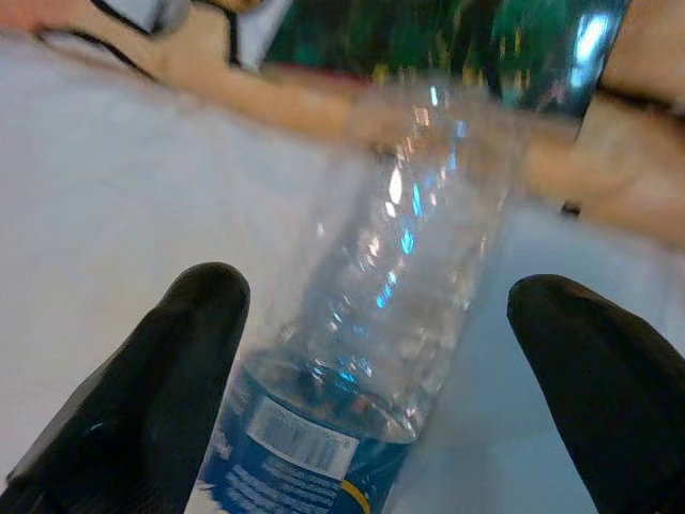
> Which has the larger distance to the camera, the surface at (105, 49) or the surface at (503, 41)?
The surface at (105, 49).
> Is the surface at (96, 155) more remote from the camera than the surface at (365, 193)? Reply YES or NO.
YES.
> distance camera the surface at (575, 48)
14.4 cm.
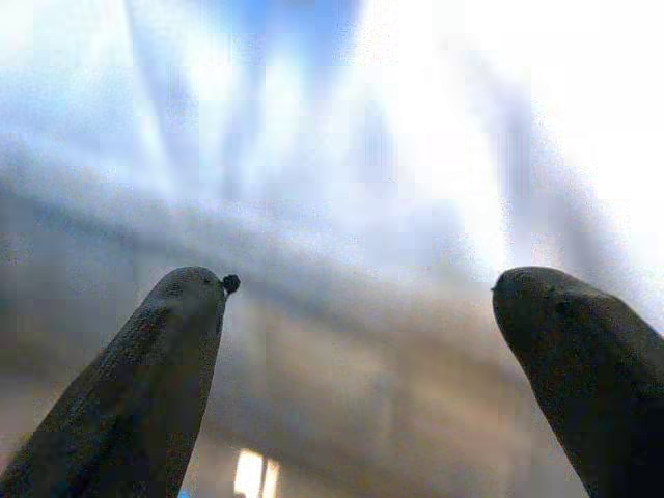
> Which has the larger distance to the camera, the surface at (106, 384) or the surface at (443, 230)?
The surface at (443, 230).
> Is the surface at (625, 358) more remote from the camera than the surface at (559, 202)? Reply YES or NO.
NO.
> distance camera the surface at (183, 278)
8.7 cm.
